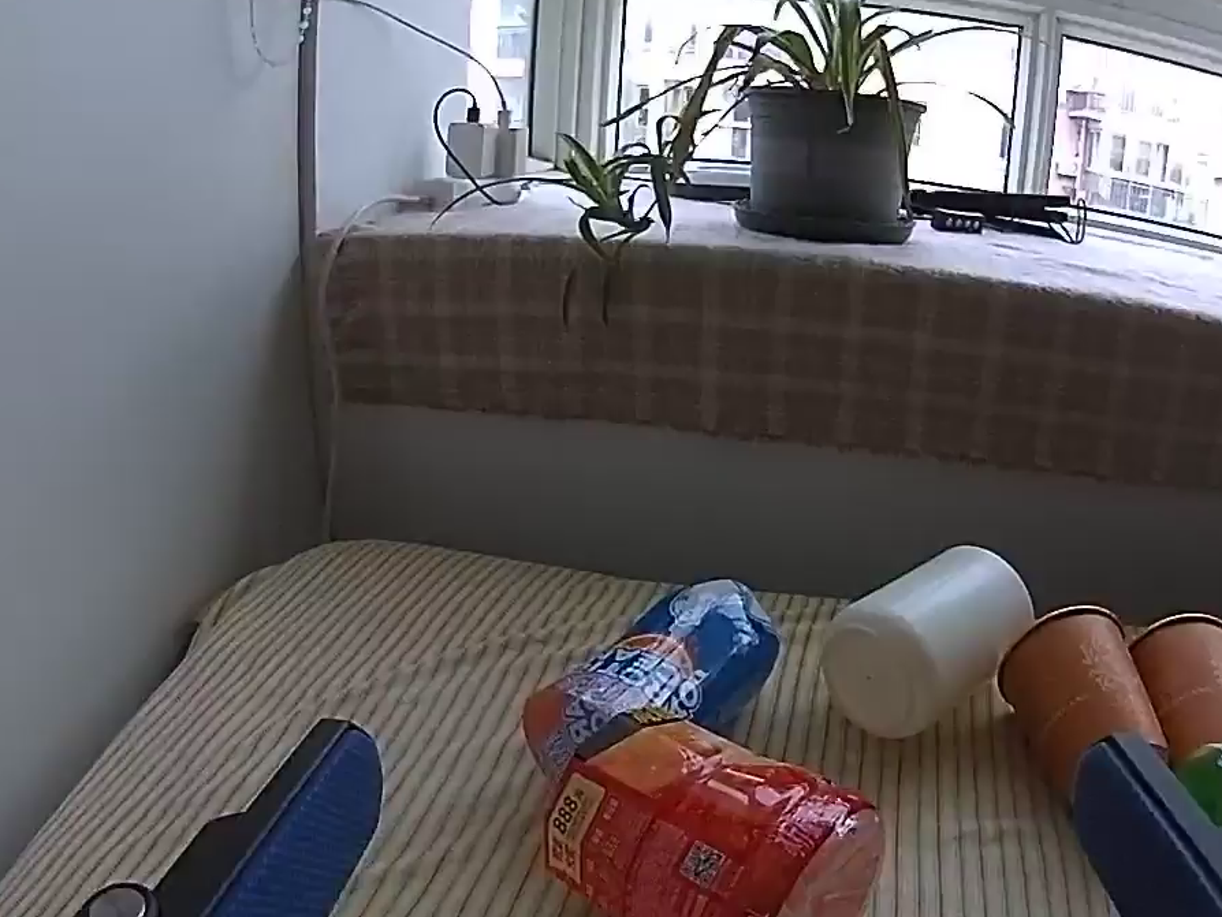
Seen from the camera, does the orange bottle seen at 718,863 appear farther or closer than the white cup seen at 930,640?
closer
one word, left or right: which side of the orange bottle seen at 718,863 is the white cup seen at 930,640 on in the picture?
right
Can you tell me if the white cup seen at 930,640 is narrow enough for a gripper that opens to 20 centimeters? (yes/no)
yes
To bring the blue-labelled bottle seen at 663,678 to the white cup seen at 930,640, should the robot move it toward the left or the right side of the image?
right
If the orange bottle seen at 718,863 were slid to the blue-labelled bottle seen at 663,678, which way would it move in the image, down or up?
up
